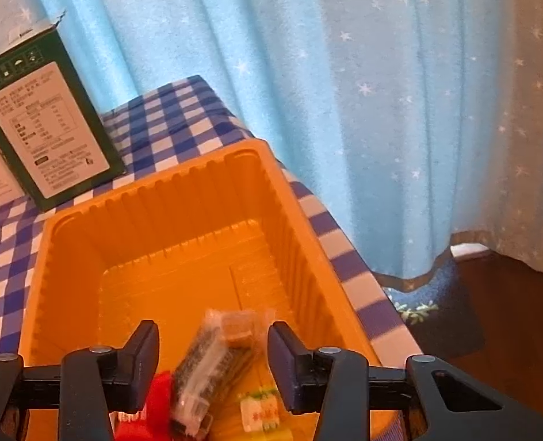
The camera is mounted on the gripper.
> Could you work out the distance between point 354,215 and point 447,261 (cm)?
Around 41.1 cm.
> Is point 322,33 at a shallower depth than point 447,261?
yes
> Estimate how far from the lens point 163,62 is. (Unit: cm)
Roughly 70.9 cm.
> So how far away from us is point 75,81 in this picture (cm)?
About 42.6 cm from the camera.
